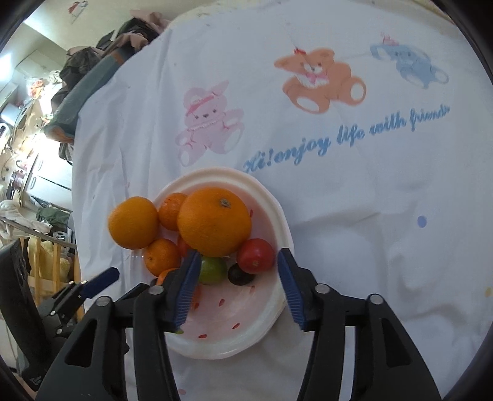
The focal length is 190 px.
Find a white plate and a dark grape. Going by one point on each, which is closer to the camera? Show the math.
White plate: pixel (271, 321), depth ≈ 12.1 cm
Dark grape: pixel (240, 276), depth ≈ 16.0 cm
Compare the depths: 12.1 < 16.0
Closer to the camera: white plate
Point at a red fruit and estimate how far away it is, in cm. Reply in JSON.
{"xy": [255, 256], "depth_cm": 14.3}
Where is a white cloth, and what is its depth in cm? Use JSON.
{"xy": [370, 191], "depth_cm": 13.1}
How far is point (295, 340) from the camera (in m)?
0.122
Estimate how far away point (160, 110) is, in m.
0.299
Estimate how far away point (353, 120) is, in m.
0.152
